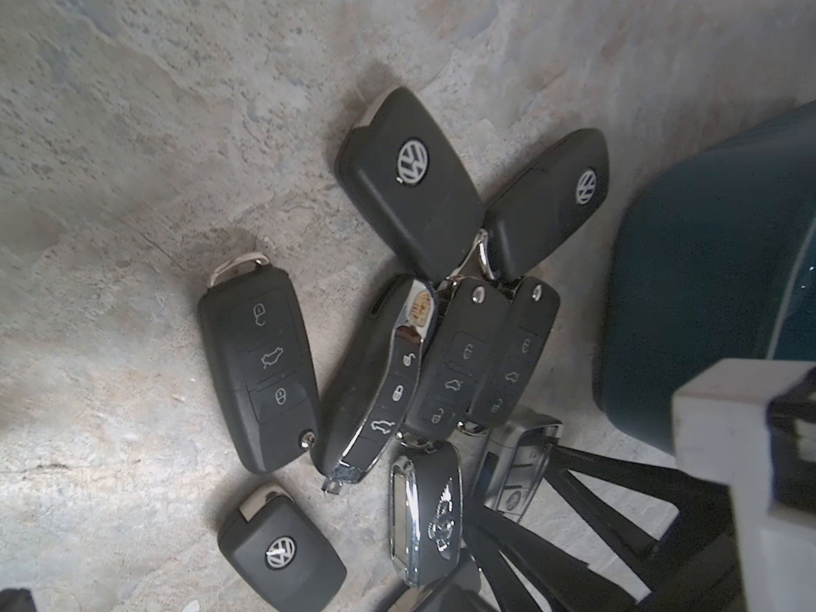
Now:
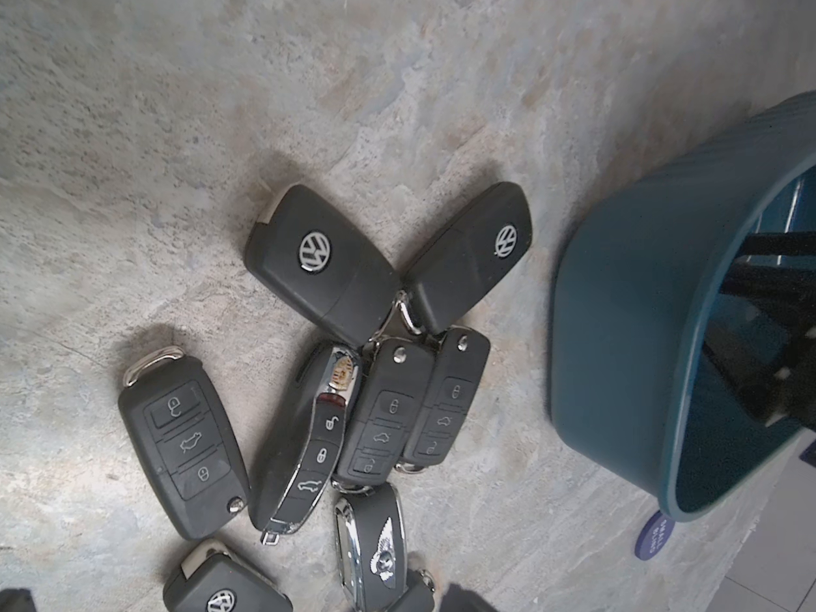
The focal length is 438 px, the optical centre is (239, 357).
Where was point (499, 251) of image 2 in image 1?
[579, 197]
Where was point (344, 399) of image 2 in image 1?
[420, 337]
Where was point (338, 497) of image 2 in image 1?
[398, 454]
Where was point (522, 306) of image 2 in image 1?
[582, 273]
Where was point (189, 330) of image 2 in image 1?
[271, 242]
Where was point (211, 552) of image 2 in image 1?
[273, 495]
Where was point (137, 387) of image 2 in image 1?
[223, 288]
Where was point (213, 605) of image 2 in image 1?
[273, 553]
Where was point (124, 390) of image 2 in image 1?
[206, 292]
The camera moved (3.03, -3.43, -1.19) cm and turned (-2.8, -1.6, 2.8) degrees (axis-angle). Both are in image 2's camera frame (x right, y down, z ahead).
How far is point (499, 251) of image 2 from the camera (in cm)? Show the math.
Same point in image 1: (579, 197)
Lens distortion: small, but non-square pixels can throw off triangulation
Estimated depth ≈ 17.9 cm
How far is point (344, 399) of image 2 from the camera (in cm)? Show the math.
Same point in image 1: (420, 337)
Lens distortion: small
With the camera's turn undone = (420, 337) rotated by (2.8, 1.6, -2.8) degrees = (433, 306)
Parallax in y = 306 - 399 = -93 px
Pixels from centre = 306 - 357 = -51 px
Depth = (focal length · move down - pixels from centre · move ahead) / parallax = (438 · (-3.43) - (-51) · (-1.19)) / (-93) = (-1502.34 - 60.69) / (-93) = -1563.03 / (-93) = 16.8 cm
